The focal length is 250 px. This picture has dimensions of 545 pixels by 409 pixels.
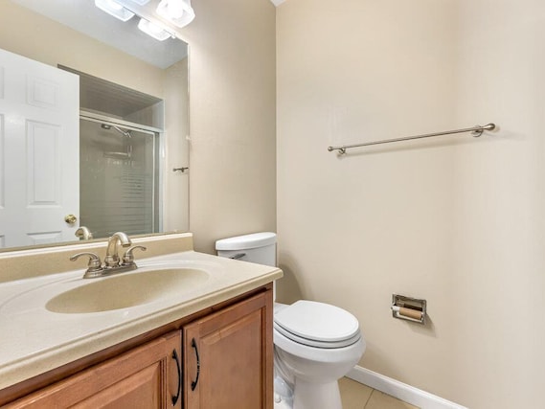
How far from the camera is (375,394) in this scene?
4.69ft

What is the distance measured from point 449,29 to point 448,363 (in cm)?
165

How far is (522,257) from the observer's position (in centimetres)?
109

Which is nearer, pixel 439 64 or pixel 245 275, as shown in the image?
pixel 245 275

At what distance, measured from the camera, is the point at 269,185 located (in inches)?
71.6

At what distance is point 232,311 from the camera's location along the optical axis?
2.47ft

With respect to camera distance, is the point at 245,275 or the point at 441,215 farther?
the point at 441,215

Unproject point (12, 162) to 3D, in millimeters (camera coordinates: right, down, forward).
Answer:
(-830, -135, 818)

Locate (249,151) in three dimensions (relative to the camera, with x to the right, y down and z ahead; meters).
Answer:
(-0.15, -0.34, 1.65)

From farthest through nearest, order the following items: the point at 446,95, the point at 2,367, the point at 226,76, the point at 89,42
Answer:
the point at 226,76, the point at 446,95, the point at 89,42, the point at 2,367

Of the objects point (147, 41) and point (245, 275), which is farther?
point (147, 41)

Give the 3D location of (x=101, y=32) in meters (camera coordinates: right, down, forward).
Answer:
(-0.69, -0.70, 1.03)

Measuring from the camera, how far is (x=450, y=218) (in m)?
1.25

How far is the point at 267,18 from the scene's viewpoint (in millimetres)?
1808

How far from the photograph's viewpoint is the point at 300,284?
5.86ft

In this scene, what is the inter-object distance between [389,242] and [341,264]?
1.07 ft

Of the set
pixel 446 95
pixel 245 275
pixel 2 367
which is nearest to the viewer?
pixel 2 367

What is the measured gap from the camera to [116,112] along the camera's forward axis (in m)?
1.06

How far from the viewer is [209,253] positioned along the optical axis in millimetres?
1380

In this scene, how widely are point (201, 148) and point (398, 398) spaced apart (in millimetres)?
1728

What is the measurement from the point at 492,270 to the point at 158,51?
6.09 ft

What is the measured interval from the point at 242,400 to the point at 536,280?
1266 millimetres

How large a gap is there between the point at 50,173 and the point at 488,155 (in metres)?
1.79
